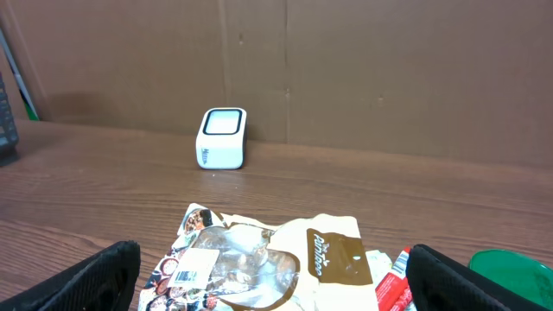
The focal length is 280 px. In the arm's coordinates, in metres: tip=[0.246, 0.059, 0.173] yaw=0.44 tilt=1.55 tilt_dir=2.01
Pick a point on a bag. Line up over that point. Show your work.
Bag: at (269, 258)
Spot straight below the gripper: below the image
Offset right in the image: about -0.010 m
Offset up in the image: about 0.156 m
Image right, in the arm's axes = (cos(yaw), sin(yaw)) = (cos(0.44), sin(0.44)) = (0.905, 0.426)
Image up, in the arm's axes = (-sin(yaw), cos(yaw)) = (-0.426, 0.905)
Move = offset right * image right + offset up * image up = -0.010 * (0.905, 0.426) + 0.156 * (-0.426, 0.905) = (-0.076, 0.137) m
New position = tip + move = (0.246, 0.059) + (-0.076, 0.137) = (0.170, 0.196) m
Length of the move = sqrt((-0.076)^2 + 0.137^2) = 0.157 m
Lined up before moving (within 0.02 m)? 0.157 >= 0.02, so no
